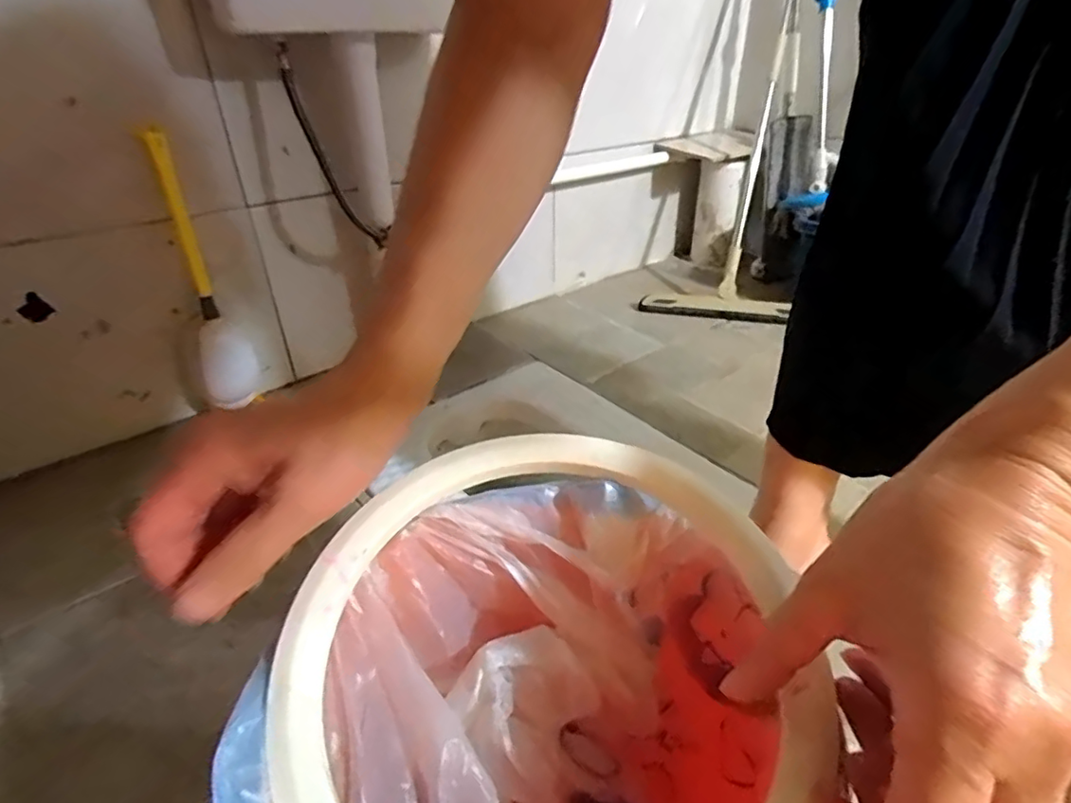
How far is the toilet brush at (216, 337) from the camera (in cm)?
84.4
